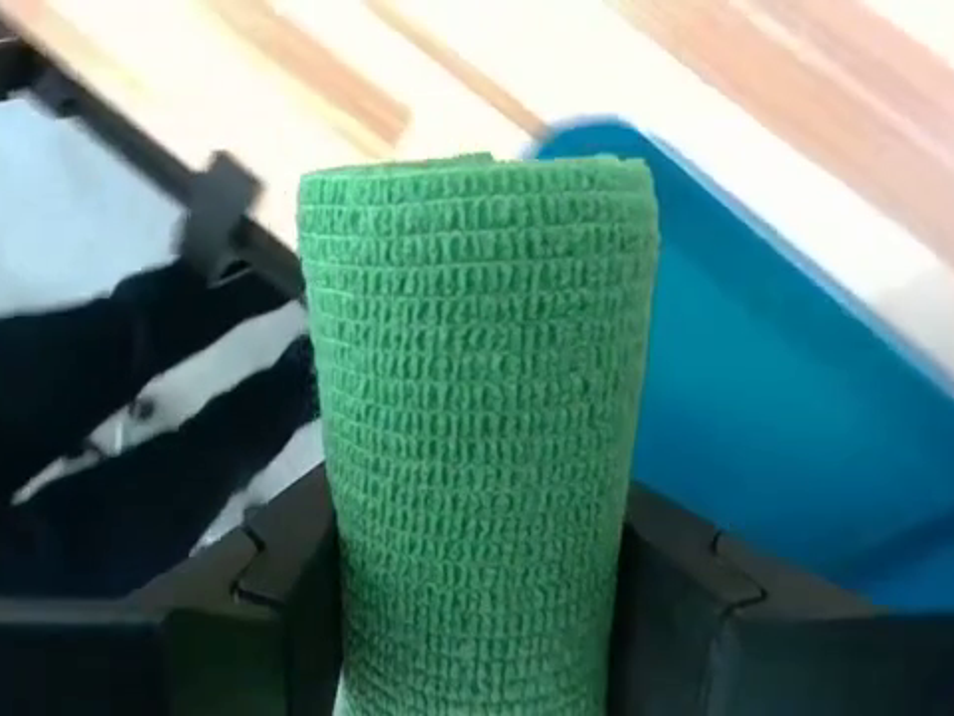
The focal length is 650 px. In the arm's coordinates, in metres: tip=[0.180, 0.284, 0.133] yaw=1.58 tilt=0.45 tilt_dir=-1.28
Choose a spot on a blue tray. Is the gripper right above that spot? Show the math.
Blue tray: at (754, 358)
Spot straight below the gripper: (459, 469)
Error right in the image ≈ 0.057 m
Error up in the image ≈ -0.035 m (as if seen from straight overhead; perspective puts the point's pixel above the landing spot)
Image right, in the arm's axes = (cos(yaw), sin(yaw)) = (cos(1.58), sin(1.58)) = (-0.009, 1.000)
Image up, in the arm's axes = (-sin(yaw), cos(yaw)) = (-1.000, -0.009)
Move = error right × image right + error up × image up = 0.057 × (-0.009, 1.000) + (-0.035) × (-1.000, -0.009) = (0.034, 0.057) m
Target = tip + move = (0.180, 0.284) + (0.034, 0.057) = (0.214, 0.341) m
Distance to move = √(0.034² + 0.057²) = 0.066 m
Lined up (within 0.02 m)? 0.066 ≥ 0.02, so no
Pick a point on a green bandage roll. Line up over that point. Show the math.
Green bandage roll: at (477, 378)
Spot straight below the gripper: (459, 469)
Error right in the image ≈ 0.011 m
Error up in the image ≈ 0.035 m
Image right, in the arm's axes = (cos(yaw), sin(yaw)) = (cos(1.58), sin(1.58)) = (-0.009, 1.000)
Image up, in the arm's axes = (-sin(yaw), cos(yaw)) = (-1.000, -0.009)
Move = error right × image right + error up × image up = 0.011 × (-0.009, 1.000) + 0.035 × (-1.000, -0.009) = (-0.035, 0.011) m
Target = tip + move = (0.180, 0.284) + (-0.035, 0.011) = (0.145, 0.295) m
Distance to move = √((-0.035)² + 0.011²) = 0.037 m
Lined up before the move (within 0.02 m)? 0.037 ≥ 0.02, so no
